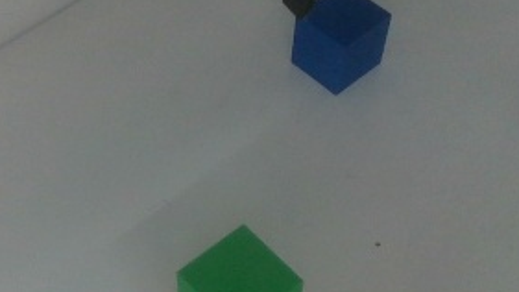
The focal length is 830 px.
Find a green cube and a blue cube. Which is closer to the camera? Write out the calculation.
Green cube: at (241, 287), depth ≈ 43.5 cm
Blue cube: at (340, 36), depth ≈ 62.5 cm
Comparison: 43.5 < 62.5
Answer: green cube
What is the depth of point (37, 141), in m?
0.667
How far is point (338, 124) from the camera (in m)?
0.648
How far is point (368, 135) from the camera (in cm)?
63.8
